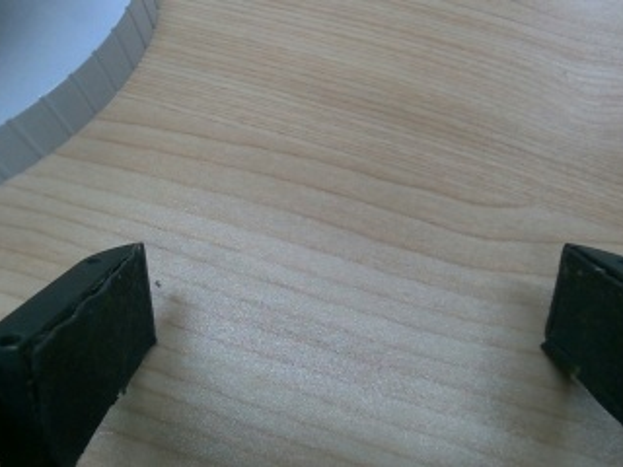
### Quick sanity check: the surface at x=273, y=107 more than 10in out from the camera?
No.

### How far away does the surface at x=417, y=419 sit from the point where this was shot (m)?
That's 0.088m.

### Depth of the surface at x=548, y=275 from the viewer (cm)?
10.2cm, roughly.

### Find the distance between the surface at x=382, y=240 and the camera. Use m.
0.107m, roughly.

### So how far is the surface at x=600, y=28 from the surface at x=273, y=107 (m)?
About 0.117m apart.

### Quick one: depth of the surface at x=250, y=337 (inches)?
It's 3.8in away.

